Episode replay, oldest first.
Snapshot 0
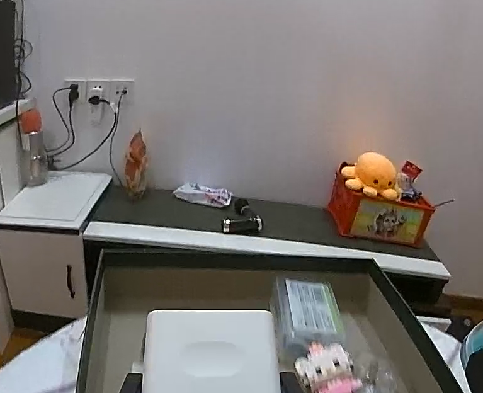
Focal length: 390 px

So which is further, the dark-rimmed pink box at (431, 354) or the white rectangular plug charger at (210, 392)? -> The dark-rimmed pink box.
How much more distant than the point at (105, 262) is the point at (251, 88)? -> About 3.1 feet.
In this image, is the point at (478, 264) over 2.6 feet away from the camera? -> Yes.
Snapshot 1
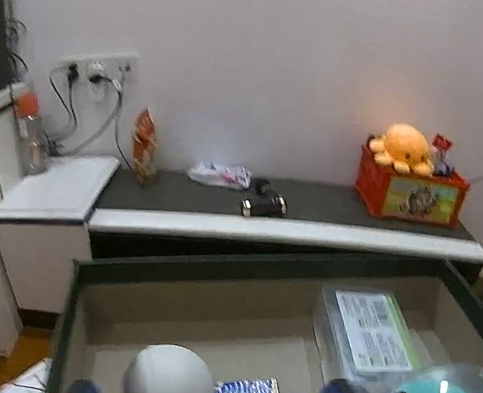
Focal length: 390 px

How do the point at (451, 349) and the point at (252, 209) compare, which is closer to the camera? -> The point at (451, 349).
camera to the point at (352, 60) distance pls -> About 3.8 feet.
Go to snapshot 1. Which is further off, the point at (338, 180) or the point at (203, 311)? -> The point at (338, 180).
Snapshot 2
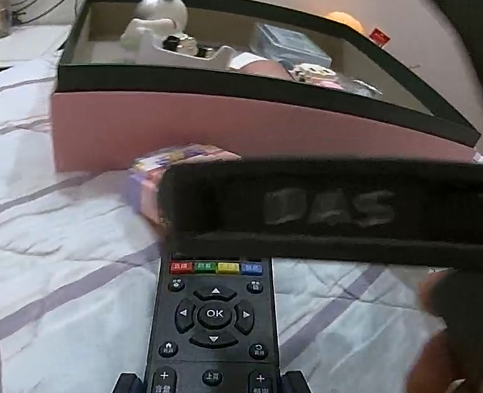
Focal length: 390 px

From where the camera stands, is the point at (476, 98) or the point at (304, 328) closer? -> The point at (304, 328).
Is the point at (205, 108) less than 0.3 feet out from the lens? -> No.
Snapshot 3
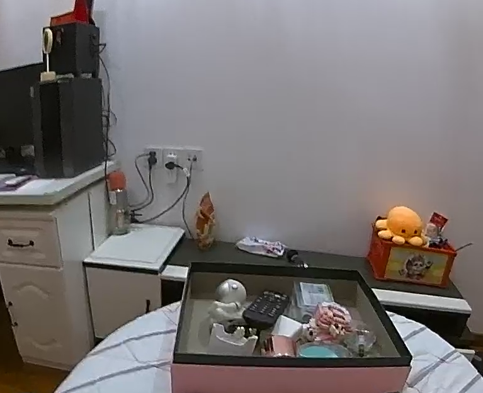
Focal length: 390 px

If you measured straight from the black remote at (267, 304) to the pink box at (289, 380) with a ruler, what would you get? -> About 0.5 feet.
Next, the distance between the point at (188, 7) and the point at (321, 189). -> About 3.0 feet.
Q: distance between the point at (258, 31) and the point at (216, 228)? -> About 2.8 feet.
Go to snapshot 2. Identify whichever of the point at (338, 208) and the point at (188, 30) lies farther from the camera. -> The point at (188, 30).
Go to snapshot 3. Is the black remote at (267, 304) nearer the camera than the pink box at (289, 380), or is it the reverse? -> The pink box.
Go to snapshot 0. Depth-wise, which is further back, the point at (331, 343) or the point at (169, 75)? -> The point at (169, 75).
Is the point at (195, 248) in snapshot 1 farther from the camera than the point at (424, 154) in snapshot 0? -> No.
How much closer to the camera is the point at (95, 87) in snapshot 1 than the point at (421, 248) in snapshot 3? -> 0.7 feet.
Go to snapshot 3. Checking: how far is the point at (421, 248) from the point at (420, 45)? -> About 2.7 feet.
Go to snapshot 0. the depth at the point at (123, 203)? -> About 4.1 feet.
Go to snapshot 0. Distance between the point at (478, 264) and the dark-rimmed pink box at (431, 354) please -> About 5.5 feet.
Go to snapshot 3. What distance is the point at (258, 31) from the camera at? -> About 4.8 feet.
